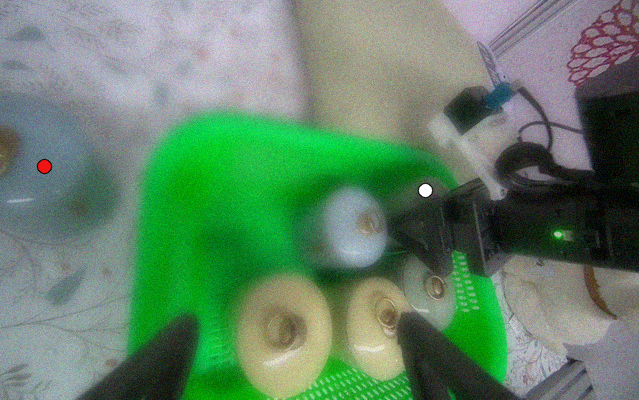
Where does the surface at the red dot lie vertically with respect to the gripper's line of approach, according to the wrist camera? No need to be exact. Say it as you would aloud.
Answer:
forty-one millimetres up
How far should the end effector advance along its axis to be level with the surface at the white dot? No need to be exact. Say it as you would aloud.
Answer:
one hundred sixty-seven millimetres
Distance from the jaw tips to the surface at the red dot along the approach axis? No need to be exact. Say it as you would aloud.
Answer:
seventy-one millimetres
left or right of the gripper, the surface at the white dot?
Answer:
right
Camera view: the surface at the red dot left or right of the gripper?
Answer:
left
